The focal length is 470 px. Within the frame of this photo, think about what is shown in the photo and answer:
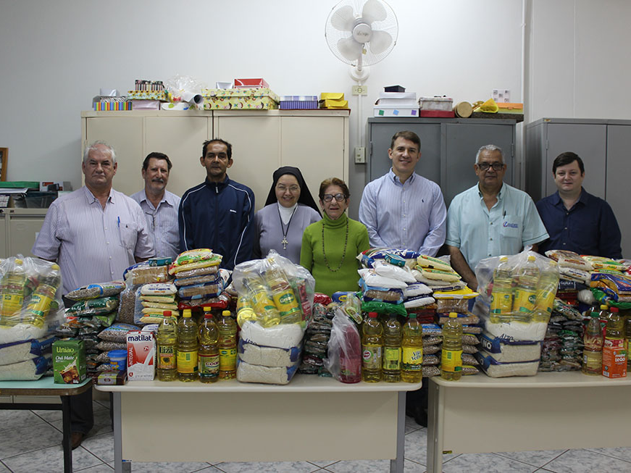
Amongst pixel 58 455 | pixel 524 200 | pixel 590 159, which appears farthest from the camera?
pixel 590 159

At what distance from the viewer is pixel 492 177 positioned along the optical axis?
10.7 ft

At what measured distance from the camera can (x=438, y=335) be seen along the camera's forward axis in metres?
1.87

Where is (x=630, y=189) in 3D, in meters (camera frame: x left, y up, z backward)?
(-2.67, 0.40, -3.92)

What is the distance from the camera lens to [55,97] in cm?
457

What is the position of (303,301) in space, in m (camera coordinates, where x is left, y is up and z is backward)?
(0.05, -0.26, -1.88)

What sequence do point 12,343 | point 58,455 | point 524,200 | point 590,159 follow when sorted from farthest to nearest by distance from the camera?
point 590,159 → point 524,200 → point 58,455 → point 12,343

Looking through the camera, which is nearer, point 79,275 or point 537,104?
point 79,275

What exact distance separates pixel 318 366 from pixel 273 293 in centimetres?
37

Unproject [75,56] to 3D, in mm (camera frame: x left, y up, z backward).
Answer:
(2253, 1698, -4539)

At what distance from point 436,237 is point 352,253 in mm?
712

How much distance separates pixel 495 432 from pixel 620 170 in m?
3.05

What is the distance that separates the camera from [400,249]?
7.21 feet

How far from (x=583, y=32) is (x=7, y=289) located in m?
5.00

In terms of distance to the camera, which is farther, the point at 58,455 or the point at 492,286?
the point at 58,455

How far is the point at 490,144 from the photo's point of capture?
369 centimetres

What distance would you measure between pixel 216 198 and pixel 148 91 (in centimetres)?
133

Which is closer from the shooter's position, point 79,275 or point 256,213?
point 79,275

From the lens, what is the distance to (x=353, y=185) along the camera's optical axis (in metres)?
4.42

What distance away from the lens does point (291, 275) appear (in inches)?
72.9

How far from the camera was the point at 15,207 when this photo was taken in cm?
404

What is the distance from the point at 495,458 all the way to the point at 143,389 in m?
2.03

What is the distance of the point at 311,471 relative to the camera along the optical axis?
2574 millimetres
